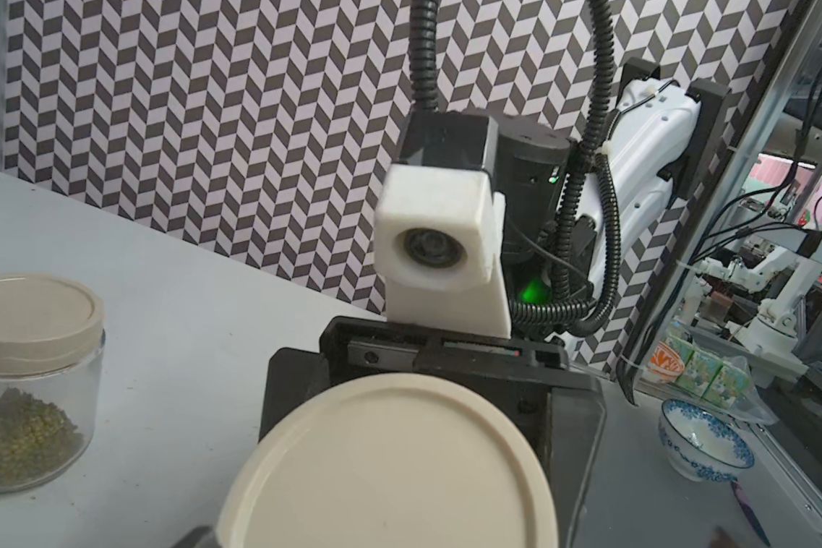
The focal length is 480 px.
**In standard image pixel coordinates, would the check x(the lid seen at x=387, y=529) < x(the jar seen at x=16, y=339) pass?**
no

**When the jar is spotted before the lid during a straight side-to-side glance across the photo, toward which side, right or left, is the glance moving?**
right

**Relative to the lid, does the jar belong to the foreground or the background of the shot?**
the background

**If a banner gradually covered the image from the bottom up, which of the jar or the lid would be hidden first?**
the lid

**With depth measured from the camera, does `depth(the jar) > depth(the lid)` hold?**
yes

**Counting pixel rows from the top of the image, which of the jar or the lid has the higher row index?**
the lid

